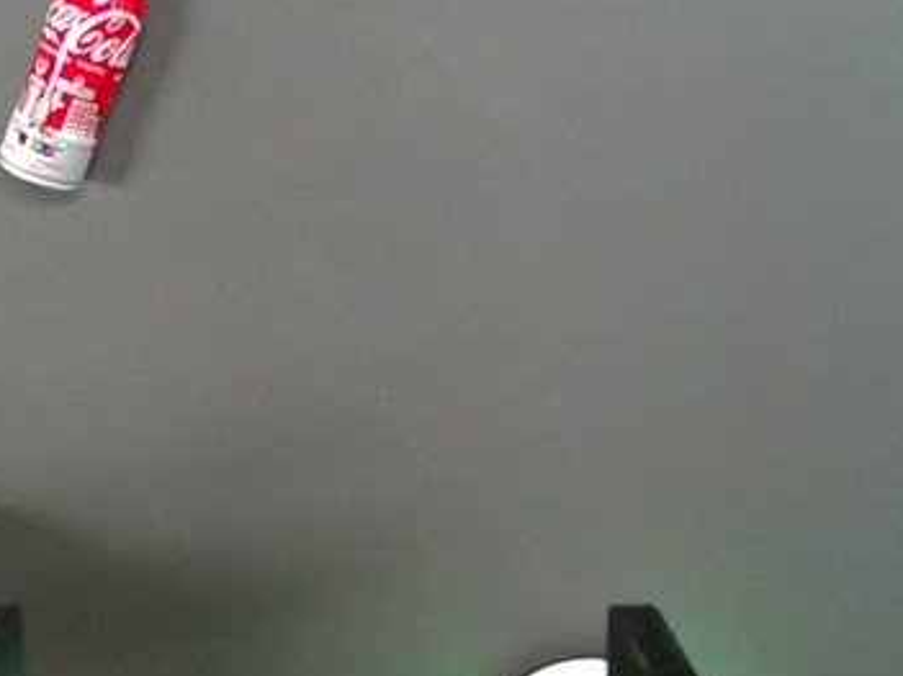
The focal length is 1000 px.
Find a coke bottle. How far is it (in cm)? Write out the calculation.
Pixel: (86, 39)
Edge pixels: (45, 15), (136, 51)
Size in pixels = sqrt((136 - 45)^2 + (51 - 15)^2) = 98 px
True size ≈ 5.6 cm
Depth = focal length * true size / size in pixels = 1000 * 5.6 / 98 = 57.1 cm
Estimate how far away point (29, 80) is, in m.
0.597
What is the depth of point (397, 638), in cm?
72.6
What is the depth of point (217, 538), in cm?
70.6
